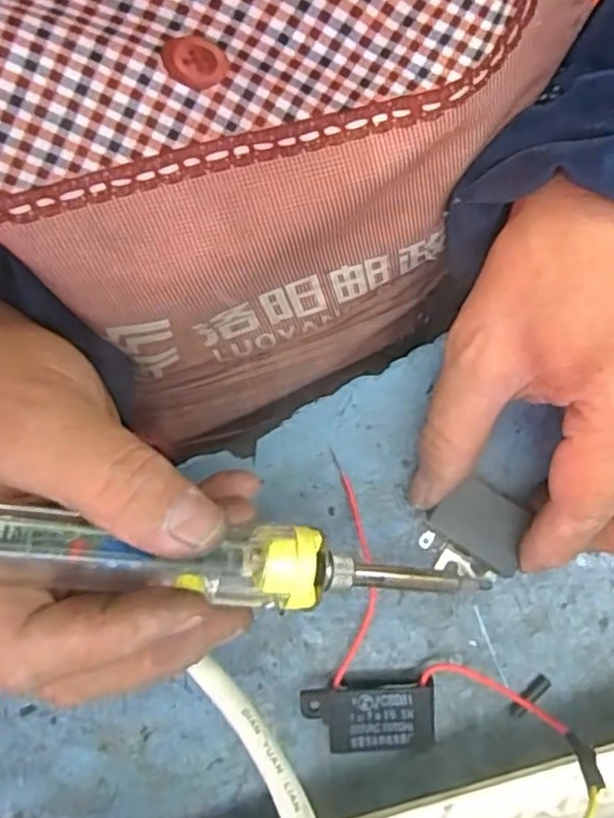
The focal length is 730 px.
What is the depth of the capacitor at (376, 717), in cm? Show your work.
Opposite edges: (301, 713), (435, 710)
Real size ≈ 4.8 cm
Size in pixels = sqrt((435 - 301)^2 + (713 - 710)^2) = 134 px
Distance from the camera = focal length * real size / size in pixels = 730 * 4.8 / 134 = 26.1 cm
